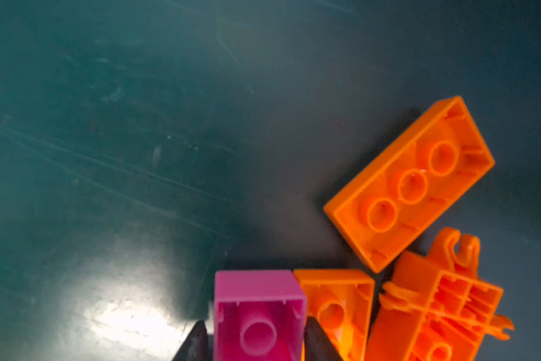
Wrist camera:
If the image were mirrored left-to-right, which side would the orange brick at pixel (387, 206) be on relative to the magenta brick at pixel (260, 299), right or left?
left
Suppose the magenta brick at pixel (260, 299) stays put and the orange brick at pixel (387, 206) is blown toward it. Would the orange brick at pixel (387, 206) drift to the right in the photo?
no
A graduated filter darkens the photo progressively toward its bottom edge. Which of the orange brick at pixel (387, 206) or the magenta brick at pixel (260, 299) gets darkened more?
the magenta brick
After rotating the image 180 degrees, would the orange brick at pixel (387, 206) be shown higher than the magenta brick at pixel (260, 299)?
no
